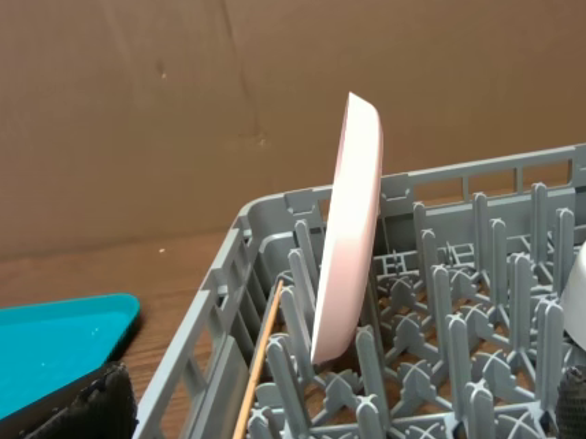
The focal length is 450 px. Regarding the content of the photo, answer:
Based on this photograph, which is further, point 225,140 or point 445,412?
point 225,140

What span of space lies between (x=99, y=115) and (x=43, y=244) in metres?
0.25

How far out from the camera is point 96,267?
657 millimetres

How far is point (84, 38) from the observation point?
57.4 cm

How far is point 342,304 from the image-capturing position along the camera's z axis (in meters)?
0.23

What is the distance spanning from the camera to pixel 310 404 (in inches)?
12.22

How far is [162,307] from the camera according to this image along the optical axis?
510 mm

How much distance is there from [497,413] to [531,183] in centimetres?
25.5

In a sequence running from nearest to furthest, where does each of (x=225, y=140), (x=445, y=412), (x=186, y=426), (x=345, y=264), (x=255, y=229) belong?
(x=345, y=264) → (x=186, y=426) → (x=445, y=412) → (x=255, y=229) → (x=225, y=140)

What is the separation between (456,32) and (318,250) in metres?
0.31

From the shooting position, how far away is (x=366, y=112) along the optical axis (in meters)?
0.25

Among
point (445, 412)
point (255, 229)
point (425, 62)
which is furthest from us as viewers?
point (425, 62)

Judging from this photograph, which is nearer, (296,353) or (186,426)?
(186,426)

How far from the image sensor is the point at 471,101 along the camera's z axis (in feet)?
1.77

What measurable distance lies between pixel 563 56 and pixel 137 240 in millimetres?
637

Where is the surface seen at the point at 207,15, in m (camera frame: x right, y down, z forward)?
(-0.099, -0.241, 0.540)

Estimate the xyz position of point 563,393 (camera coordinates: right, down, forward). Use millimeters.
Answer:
(57, 37, 86)

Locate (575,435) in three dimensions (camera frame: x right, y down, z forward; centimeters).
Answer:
(5.6, 4.3, 8.1)

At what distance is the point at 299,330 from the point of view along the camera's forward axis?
1.038ft

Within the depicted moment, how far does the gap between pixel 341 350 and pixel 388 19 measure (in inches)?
16.37

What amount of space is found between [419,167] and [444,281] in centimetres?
33.4

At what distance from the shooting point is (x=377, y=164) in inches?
8.93
